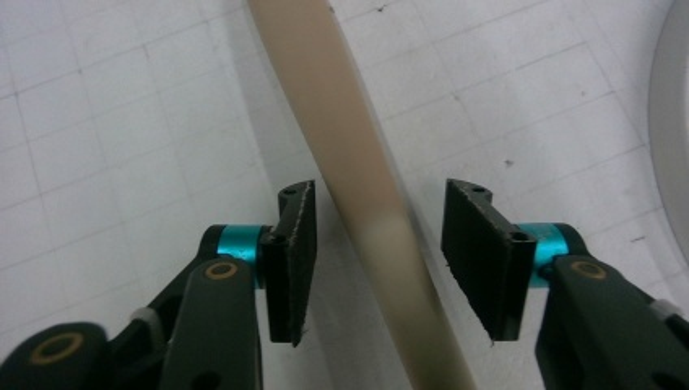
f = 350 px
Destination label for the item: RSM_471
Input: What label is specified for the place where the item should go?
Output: RSM_471
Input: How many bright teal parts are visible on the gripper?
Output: There are two teal parts visible.
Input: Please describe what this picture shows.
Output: The picture shows a black gripper with its jaws open on either side of a long tan strip, above a white surface marked with thin grid lines.
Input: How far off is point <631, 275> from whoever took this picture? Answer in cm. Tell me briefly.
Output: Around 10.5cm.
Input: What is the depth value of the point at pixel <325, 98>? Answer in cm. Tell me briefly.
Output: Close to 8.6cm.
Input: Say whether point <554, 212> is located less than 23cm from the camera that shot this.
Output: Yes
